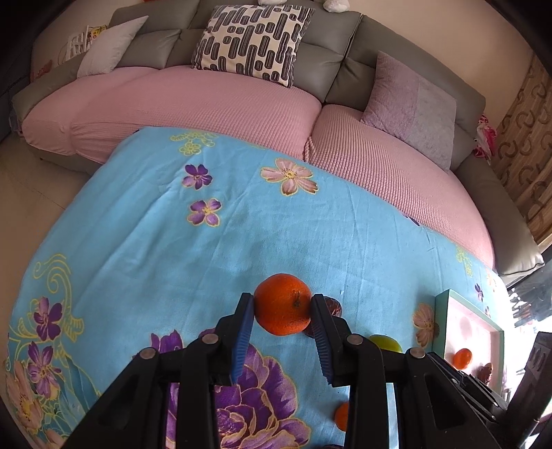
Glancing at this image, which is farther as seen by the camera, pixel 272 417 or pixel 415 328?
pixel 415 328

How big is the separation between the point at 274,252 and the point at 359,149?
1.216 feet

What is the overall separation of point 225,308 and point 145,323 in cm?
8.1

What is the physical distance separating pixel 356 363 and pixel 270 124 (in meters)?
0.466

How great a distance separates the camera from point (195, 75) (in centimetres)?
48.1

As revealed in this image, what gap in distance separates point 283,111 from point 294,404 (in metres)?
0.575

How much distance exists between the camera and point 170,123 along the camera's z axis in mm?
360

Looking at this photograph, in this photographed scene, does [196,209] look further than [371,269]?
No

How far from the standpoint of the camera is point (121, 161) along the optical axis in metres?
0.236

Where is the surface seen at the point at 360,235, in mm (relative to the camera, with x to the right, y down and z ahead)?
(114, -12, 287)

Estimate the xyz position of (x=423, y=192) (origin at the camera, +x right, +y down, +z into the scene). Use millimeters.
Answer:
(356, -125, 428)

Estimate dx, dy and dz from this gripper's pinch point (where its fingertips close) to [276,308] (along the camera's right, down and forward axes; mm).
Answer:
(-2, 2, -14)

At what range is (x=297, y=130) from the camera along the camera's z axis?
1.473 feet

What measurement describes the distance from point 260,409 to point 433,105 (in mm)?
946

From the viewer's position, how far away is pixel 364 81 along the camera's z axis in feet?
1.989

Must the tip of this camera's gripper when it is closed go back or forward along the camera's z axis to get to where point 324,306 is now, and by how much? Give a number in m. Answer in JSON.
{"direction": "back", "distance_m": 0.023}

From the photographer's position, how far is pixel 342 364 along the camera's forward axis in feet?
0.227

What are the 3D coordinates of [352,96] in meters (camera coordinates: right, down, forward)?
(0.290, -0.587, 0.663)

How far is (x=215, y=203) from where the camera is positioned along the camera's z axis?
24.7 cm

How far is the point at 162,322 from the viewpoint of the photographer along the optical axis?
0.162 m

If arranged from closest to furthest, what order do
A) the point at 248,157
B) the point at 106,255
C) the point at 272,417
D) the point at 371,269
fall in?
1. the point at 272,417
2. the point at 106,255
3. the point at 371,269
4. the point at 248,157

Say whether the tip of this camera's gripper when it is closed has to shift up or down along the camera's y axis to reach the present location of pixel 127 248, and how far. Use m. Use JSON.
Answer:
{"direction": "up", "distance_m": 0.029}

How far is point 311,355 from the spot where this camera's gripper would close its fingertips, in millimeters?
99

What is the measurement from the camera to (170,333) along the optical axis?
16.0 centimetres

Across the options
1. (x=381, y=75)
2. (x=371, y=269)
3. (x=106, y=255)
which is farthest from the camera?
(x=381, y=75)

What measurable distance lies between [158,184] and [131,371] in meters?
0.244

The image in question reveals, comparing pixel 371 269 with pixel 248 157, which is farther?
pixel 248 157
